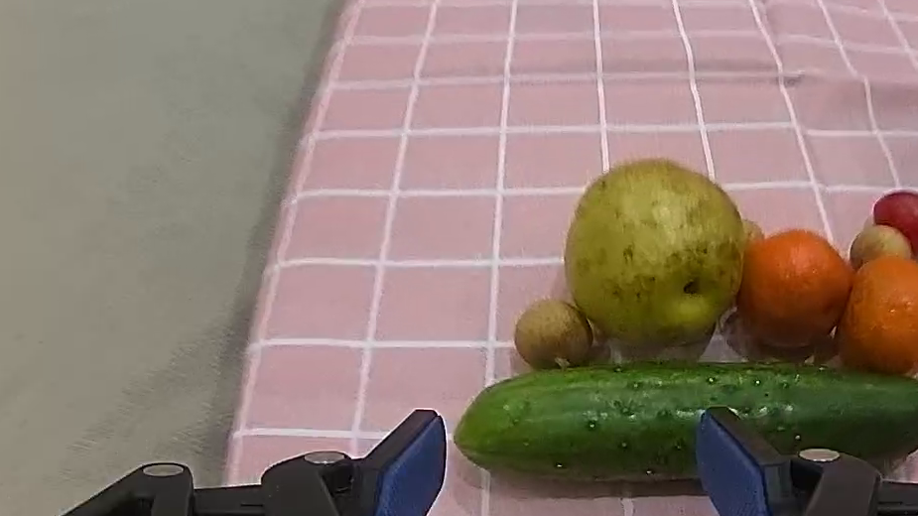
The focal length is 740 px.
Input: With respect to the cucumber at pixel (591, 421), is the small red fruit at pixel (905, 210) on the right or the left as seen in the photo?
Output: right
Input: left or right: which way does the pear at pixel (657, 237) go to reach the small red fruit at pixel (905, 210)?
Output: right
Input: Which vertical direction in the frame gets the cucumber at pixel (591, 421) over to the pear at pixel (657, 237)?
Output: up
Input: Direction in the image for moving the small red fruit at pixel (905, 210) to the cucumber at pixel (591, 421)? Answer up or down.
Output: down
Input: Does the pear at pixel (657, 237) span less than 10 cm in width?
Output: yes
